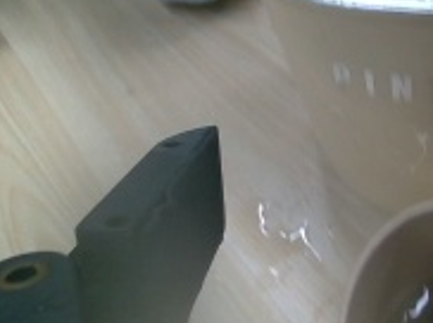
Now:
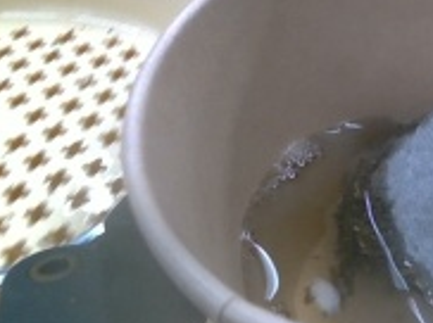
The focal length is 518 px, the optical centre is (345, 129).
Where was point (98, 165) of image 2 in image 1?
out of view
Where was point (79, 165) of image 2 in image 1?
out of view
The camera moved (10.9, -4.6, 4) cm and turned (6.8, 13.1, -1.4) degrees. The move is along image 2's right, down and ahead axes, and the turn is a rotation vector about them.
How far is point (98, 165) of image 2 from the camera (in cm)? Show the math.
In image 1: out of view, so can't triangulate
Depth ≈ 15.9 cm
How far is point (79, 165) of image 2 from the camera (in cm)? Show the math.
In image 1: out of view, so can't triangulate
Depth ≈ 15.9 cm
